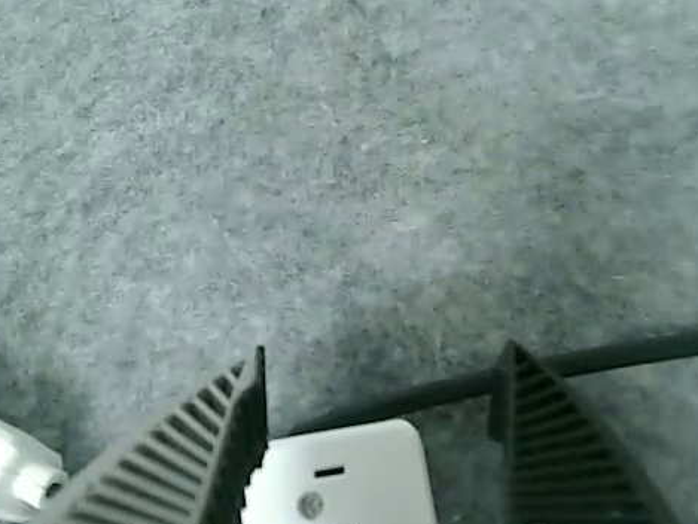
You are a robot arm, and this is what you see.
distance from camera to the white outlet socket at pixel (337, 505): 0.139 metres
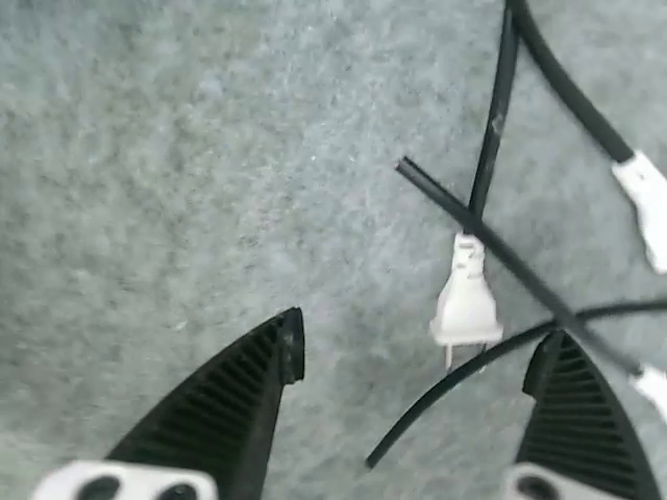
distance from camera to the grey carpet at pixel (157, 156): 0.154 metres
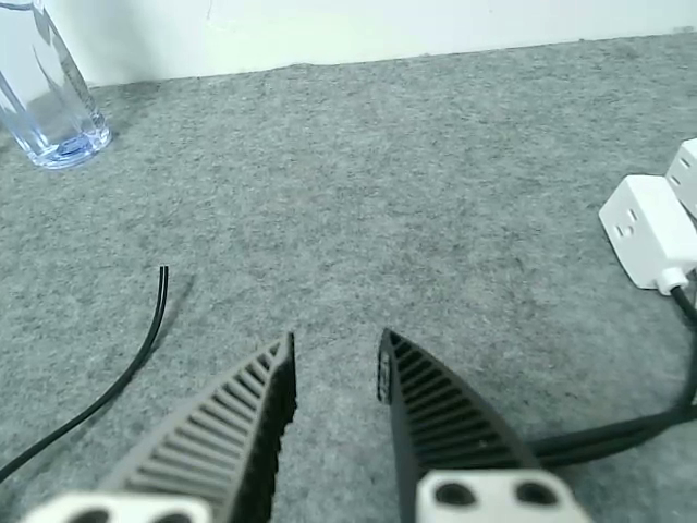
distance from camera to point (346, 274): 0.258 metres
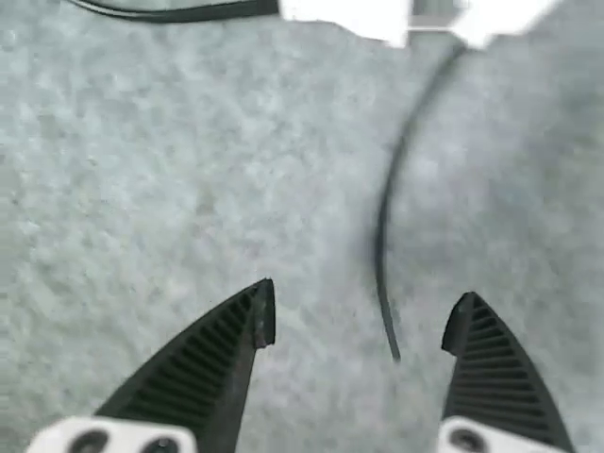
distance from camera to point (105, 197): 0.158 metres
